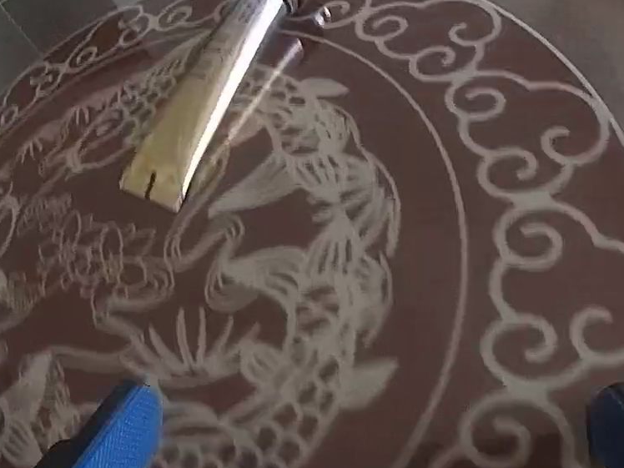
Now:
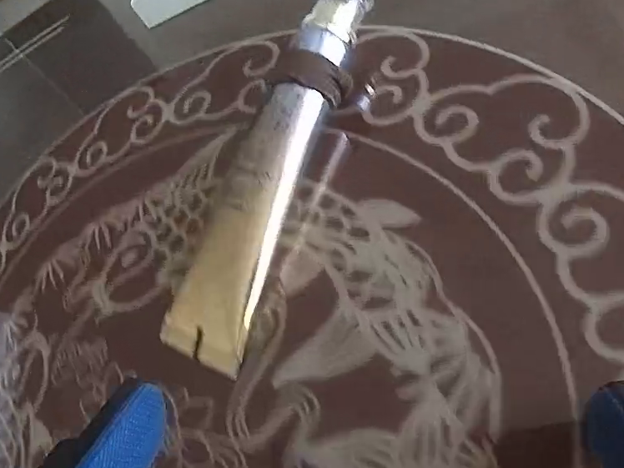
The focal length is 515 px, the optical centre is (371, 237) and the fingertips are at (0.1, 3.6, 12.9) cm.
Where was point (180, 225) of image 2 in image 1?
[151, 101]
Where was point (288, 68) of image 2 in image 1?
out of view
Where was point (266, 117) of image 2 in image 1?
[234, 11]
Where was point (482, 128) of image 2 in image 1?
[410, 30]
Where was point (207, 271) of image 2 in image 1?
[166, 126]
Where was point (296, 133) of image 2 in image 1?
[257, 24]
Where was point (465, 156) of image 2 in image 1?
[393, 49]
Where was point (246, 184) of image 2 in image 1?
[210, 60]
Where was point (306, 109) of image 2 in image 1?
[267, 7]
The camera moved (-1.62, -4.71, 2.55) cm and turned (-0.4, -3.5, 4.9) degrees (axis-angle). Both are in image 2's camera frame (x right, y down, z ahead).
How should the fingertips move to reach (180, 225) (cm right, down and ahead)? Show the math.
Same point in image 1: (151, 101)
Lens distortion: too large to triangulate
Depth by eye: about 18.0 cm
Right of the camera: about -7.0 cm
Down from the camera: about -0.4 cm
Offset = (right, down, depth) - fingertips = (-7.0, -0.4, 18.0) - (0.1, 3.6, 12.9) = (-7.1, -4.0, 5.1) cm
Would closing now pinch that exact spot? no
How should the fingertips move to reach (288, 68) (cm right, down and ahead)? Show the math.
Same point in image 1: out of view, so can't triangulate
Depth by eye: about 16.2 cm
Right of the camera: about -2.8 cm
Down from the camera: about -5.6 cm
Offset = (right, down, depth) - fingertips = (-2.8, -5.6, 16.2) - (0.1, 3.6, 12.9) = (-2.9, -9.2, 3.3) cm
Would closing now pinch that exact spot? no
